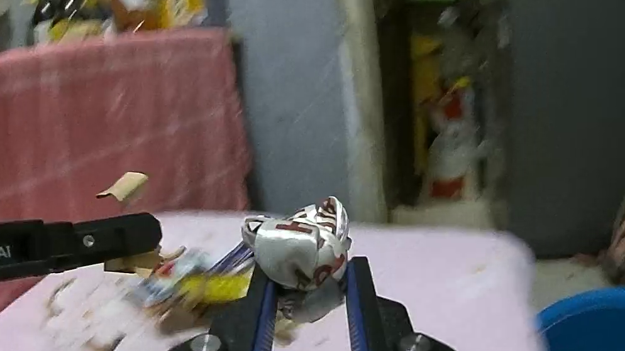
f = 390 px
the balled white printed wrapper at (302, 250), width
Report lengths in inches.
1.0
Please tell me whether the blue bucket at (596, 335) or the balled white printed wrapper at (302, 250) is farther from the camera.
blue bucket
